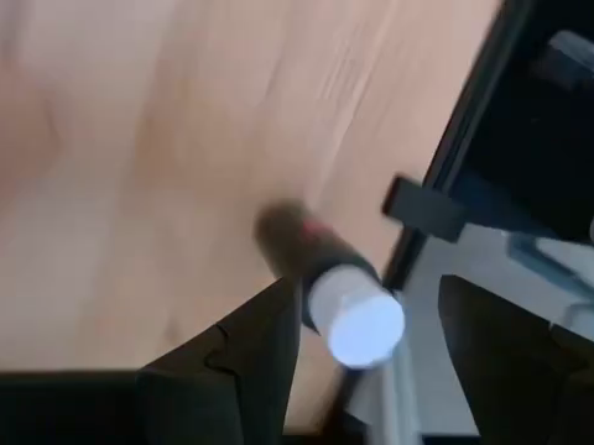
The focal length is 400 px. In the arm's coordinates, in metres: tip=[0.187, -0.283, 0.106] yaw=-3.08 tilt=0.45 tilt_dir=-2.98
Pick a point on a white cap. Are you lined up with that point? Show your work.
White cap: at (355, 310)
Spot straight below the gripper: (260, 202)
Offset right in the picture ~ 0.002 m
Offset up in the picture ~ -0.012 m
Picture right, in the arm's axes = (cos(yaw), sin(yaw)) = (cos(-3.08), sin(-3.08)) = (-0.998, -0.062)
Picture up, in the arm's axes = (-sin(yaw), cos(yaw)) = (0.062, -0.998)
Move = offset right * picture right + offset up * picture up = 0.002 * (-0.998, -0.062) + (-0.012) * (0.062, -0.998) = (-0.003, 0.012) m
New position = tip + move = (0.187, -0.283) + (-0.003, 0.012) = (0.184, -0.271) m
Distance to move = sqrt((-0.003)**2 + 0.012**2) = 0.012 m
Lined up (within 0.02 m)? 0.012 < 0.02, so yes
